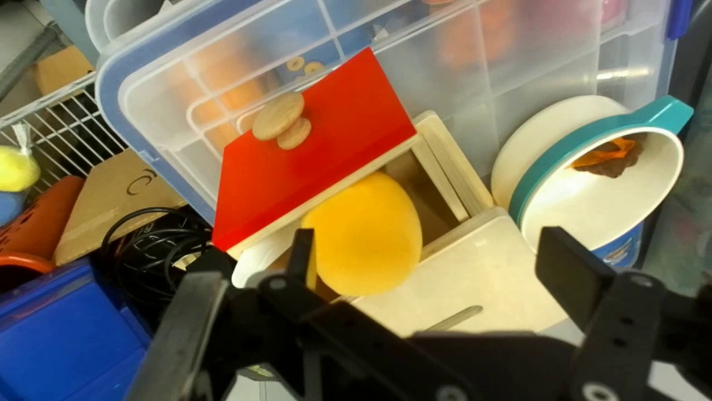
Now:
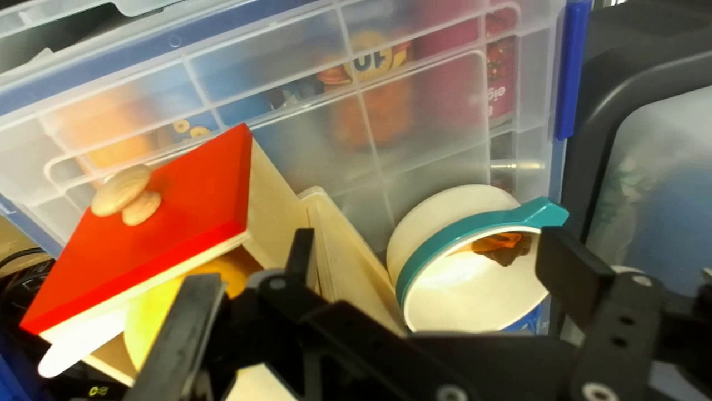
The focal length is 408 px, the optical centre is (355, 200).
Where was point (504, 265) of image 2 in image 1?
[613, 177]
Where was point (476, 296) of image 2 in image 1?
[581, 213]
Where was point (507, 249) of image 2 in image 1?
[617, 160]
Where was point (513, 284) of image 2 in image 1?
[621, 198]
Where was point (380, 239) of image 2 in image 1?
[485, 163]
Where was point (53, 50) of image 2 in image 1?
[173, 2]
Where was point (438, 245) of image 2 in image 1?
[557, 156]
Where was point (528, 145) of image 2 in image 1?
[638, 48]
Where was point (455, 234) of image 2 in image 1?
[572, 145]
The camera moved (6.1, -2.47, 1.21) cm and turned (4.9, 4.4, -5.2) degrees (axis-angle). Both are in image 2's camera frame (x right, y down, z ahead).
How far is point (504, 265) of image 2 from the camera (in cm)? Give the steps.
In image 1: (613, 177)
Lens distortion: small
Without the rotation = (613, 177) rotated by (-4.9, -4.4, 5.2) degrees = (571, 233)
Disparity in x = 571 - 504 = 67 px
Pixels from centre = 571 - 355 = 216 px
Depth = (focal length * move right - pixels from centre * move ahead) / disparity = (408 * 6.1 - 216 * 1.21) / 67 = (2488.8 - 261.36) / 67 = 2227.44 / 67 = 33.2 cm
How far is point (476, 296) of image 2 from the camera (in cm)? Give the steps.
In image 1: (581, 213)
Lens distortion: small
Without the rotation = (581, 213) rotated by (-4.9, -4.4, 5.2) degrees = (540, 265)
Disparity in x = 540 - 476 = 64 px
Pixels from centre = 540 - 355 = 185 px
Depth = (focal length * move right - pixels from centre * move ahead) / disparity = (408 * 6.1 - 185 * 1.21) / 64 = (2488.8 - 223.85) / 64 = 2264.95 / 64 = 35.4 cm
